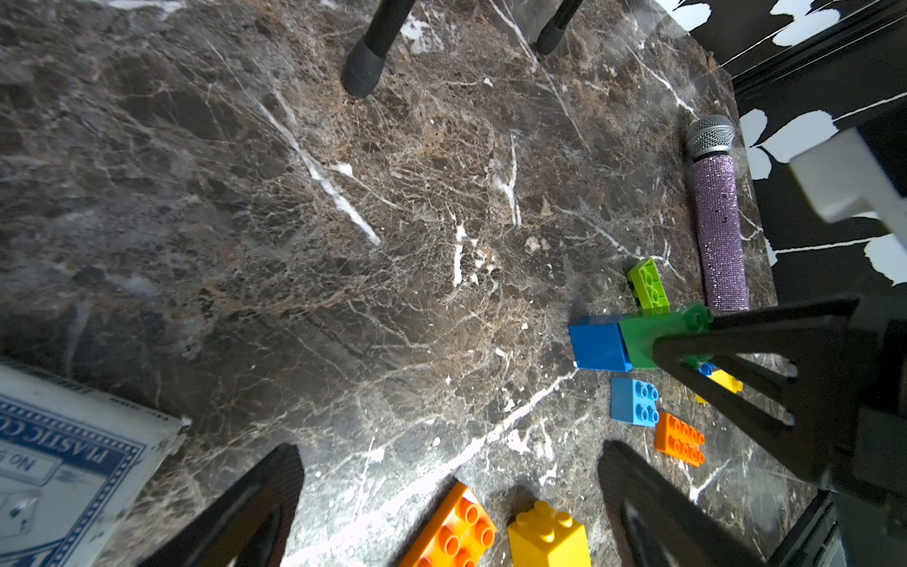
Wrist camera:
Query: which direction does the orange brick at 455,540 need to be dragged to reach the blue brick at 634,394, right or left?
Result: right
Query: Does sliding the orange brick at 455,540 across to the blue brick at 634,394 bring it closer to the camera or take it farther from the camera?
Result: farther
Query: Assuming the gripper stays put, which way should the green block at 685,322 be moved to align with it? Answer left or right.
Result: left
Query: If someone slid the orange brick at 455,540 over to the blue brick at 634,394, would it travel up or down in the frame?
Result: up
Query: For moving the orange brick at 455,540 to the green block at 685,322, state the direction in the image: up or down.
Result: up
